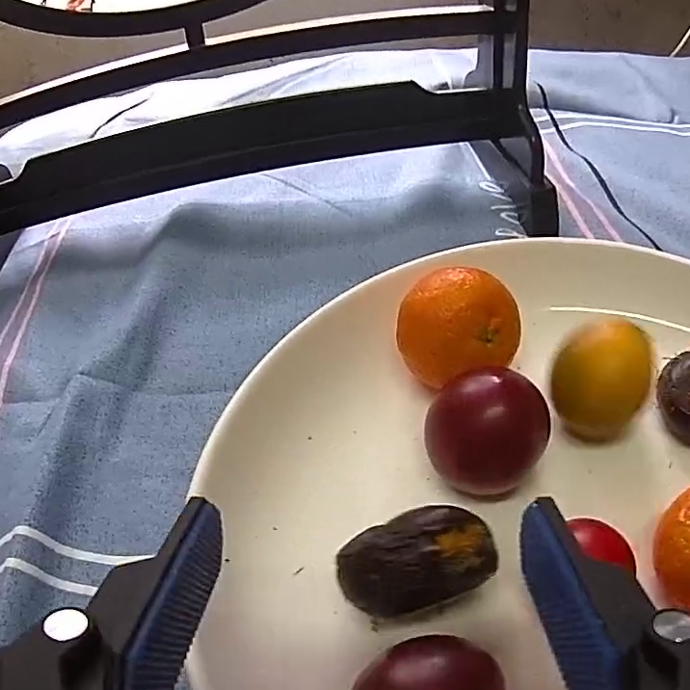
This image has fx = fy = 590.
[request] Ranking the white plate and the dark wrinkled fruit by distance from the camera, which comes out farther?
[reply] the white plate
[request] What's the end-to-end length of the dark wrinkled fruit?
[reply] 44 millimeters
